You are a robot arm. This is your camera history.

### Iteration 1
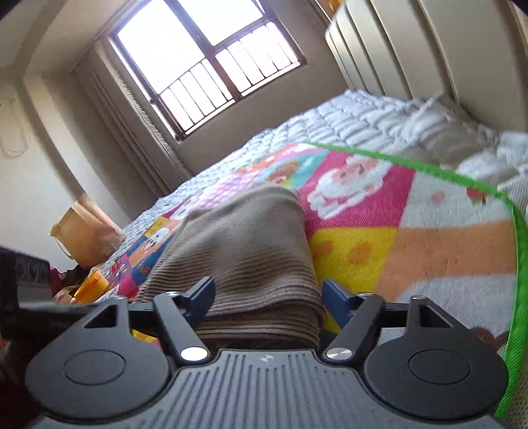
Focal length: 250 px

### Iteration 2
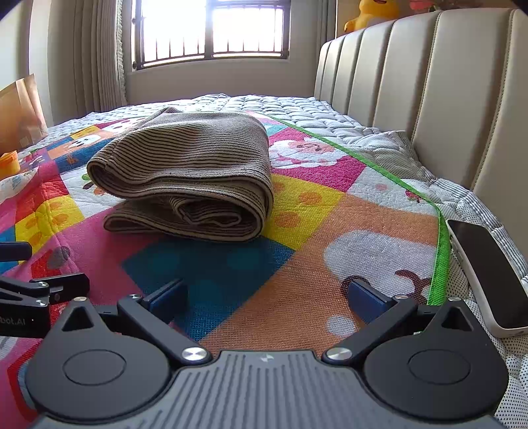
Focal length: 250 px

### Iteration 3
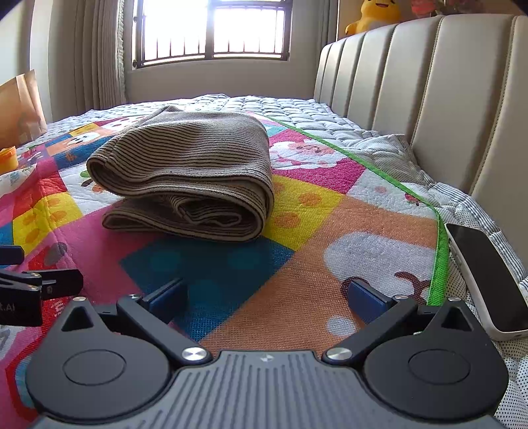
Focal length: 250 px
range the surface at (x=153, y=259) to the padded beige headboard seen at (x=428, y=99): 0.48 m.
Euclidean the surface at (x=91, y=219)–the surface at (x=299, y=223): 0.20 m.
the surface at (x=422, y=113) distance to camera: 0.36 m.
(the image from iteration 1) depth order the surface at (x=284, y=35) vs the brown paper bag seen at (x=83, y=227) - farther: The surface at (x=284, y=35).
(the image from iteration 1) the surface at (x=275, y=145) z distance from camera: 0.79 m.
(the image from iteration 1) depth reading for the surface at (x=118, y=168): 2.13 m.
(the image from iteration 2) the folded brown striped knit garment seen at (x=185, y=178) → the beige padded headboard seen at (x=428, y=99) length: 0.43 m.
